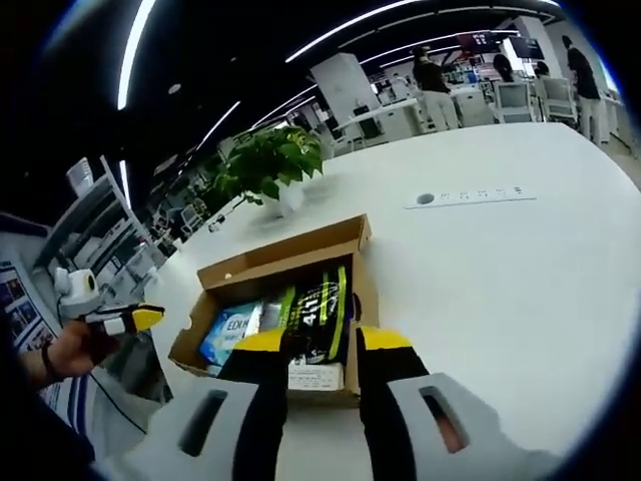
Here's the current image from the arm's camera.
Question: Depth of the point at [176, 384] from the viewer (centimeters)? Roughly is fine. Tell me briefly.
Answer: Along the camera's viewing axis, the point at [176, 384] is 28cm out.

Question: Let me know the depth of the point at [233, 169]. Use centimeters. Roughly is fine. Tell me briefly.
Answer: The point at [233, 169] has a depth from the camera of 55cm.

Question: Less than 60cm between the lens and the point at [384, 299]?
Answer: yes

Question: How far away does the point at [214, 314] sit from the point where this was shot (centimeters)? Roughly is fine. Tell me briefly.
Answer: The distance from the camera to the point at [214, 314] is 34cm.

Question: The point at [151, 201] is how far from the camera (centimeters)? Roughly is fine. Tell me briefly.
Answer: Looking through the camera, the point at [151, 201] is about 444cm away.

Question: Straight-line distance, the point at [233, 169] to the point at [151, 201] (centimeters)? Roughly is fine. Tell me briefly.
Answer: Measured in 3D, the distance from the point at [233, 169] to the point at [151, 201] is 600cm.

